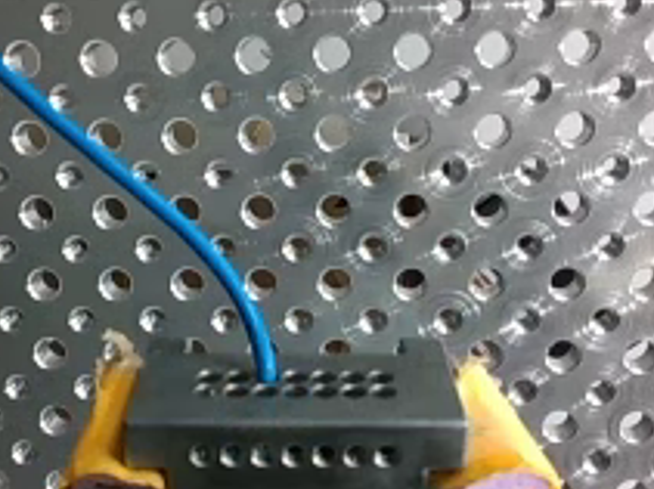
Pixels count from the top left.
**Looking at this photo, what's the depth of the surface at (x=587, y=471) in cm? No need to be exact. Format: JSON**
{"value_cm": 26}

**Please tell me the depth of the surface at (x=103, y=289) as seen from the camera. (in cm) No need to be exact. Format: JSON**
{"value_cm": 25}

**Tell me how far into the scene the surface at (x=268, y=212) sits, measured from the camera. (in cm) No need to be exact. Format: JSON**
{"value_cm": 25}

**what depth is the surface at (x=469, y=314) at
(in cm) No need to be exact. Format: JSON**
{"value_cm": 25}

